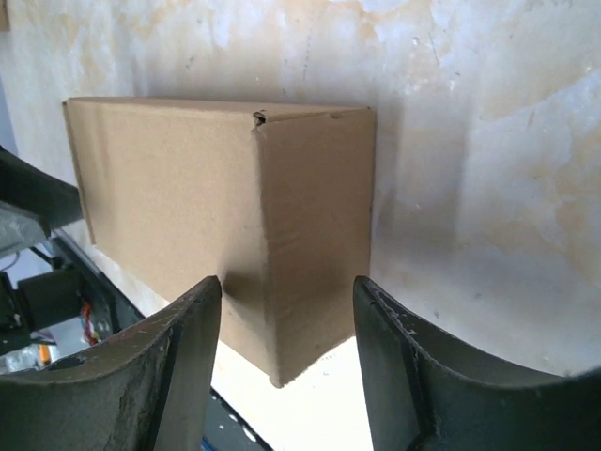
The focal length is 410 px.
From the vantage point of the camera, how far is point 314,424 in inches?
8.70

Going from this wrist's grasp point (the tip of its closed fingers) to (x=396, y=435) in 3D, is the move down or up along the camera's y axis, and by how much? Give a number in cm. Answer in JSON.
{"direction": "down", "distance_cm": 2.4}

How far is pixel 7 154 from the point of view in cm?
26.0

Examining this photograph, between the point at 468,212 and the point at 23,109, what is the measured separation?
23.17 inches

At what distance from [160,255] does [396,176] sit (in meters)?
0.112

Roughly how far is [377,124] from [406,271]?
2.15 inches

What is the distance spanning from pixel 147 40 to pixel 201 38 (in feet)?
0.199

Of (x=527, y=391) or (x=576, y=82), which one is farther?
(x=576, y=82)

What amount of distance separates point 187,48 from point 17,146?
0.532 m

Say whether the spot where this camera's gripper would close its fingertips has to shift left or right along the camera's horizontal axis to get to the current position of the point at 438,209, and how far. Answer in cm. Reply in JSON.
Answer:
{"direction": "right", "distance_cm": 5.1}

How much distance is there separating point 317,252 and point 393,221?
3.3 centimetres

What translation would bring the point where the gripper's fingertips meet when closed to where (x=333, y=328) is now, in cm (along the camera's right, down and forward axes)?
(1.8, 1.8, 0.5)

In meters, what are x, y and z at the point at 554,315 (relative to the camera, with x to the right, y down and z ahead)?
(0.074, 0.026, 0.118)

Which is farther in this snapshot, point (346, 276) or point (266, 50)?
point (266, 50)

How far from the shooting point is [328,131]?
0.128m

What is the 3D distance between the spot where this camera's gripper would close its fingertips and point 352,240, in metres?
0.029

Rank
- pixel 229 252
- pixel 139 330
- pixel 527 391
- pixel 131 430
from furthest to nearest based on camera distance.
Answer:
1. pixel 229 252
2. pixel 139 330
3. pixel 131 430
4. pixel 527 391

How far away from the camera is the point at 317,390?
0.211 m

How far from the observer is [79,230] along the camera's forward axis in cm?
46.9

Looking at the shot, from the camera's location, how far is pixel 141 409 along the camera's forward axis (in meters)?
0.070

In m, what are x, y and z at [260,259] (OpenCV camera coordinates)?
(-0.012, 0.011, 0.126)

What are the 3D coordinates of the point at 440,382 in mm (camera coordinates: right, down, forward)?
(22, 24, 63)

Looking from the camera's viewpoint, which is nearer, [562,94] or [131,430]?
[131,430]

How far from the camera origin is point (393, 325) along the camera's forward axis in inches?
3.80

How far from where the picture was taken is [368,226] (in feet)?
0.511

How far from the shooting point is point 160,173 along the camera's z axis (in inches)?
6.46

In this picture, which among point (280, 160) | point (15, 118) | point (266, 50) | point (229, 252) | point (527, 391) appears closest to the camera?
point (527, 391)
